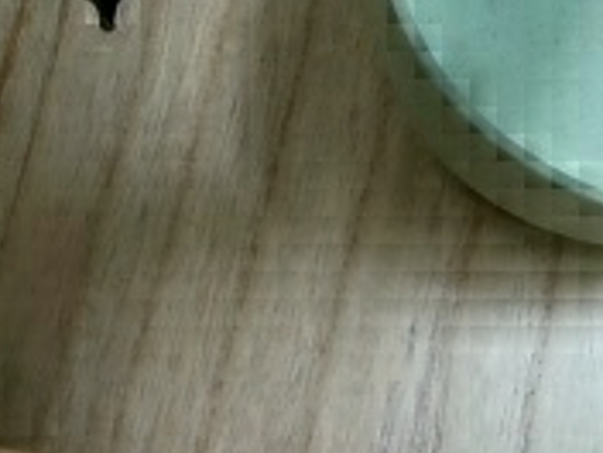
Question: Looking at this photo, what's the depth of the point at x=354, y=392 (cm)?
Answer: 22.7 cm.

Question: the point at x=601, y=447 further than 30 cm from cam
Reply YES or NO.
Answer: NO.

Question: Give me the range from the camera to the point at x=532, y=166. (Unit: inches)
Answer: 7.1 in.

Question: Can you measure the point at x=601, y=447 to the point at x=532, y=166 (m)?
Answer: 0.075 m.

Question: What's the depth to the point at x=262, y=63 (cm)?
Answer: 24.1 cm.

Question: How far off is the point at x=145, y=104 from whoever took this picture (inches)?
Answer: 9.4 in.

